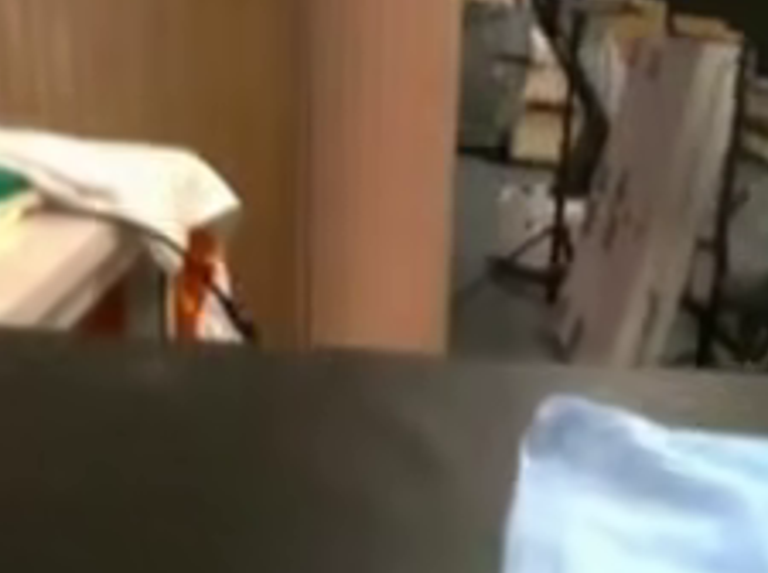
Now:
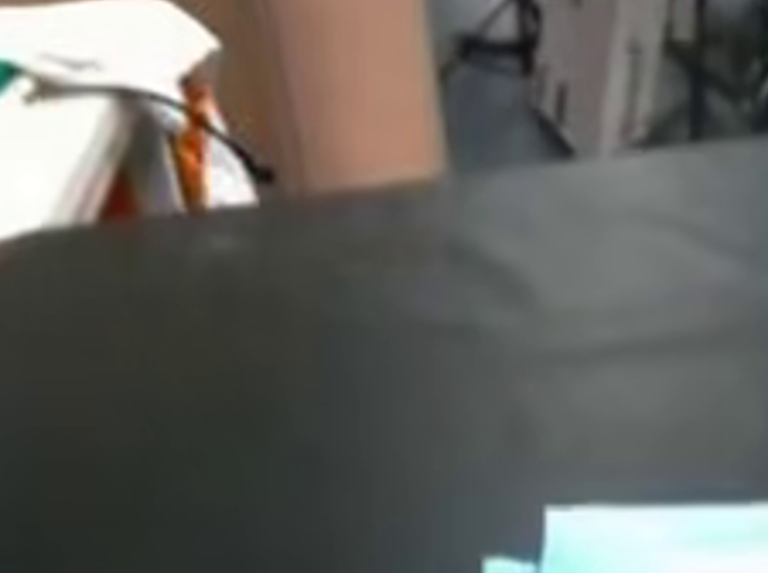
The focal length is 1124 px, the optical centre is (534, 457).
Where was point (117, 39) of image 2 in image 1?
[131, 175]
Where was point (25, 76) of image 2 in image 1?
[33, 191]
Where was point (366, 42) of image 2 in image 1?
[391, 238]
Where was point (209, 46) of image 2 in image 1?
[228, 204]
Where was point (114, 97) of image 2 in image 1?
[114, 226]
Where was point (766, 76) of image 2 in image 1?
out of view
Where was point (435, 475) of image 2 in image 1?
out of view
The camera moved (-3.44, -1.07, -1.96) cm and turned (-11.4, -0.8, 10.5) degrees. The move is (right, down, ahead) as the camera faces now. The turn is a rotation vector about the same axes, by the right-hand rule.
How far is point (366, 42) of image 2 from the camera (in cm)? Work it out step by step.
Same point in image 1: (391, 238)
Lens distortion: small
Without the rotation = (391, 238) rotated by (11.4, 0.8, -10.5) degrees = (338, 26)
Shift in x = 338 - 366 = -28 px
Pixels from centre = 338 - 534 = -196 px
Depth = (focal length × move right - pixels from centre × move ahead) / shift = (1124 × (-3.44) - (-196) × (-1.96)) / (-28) = (-3866.56 - 384.16) / (-28) = -4250.72 / (-28) = 151.8 cm
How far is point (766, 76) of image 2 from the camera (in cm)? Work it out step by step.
Same point in image 1: out of view, so can't triangulate
Depth ≈ 222.0 cm
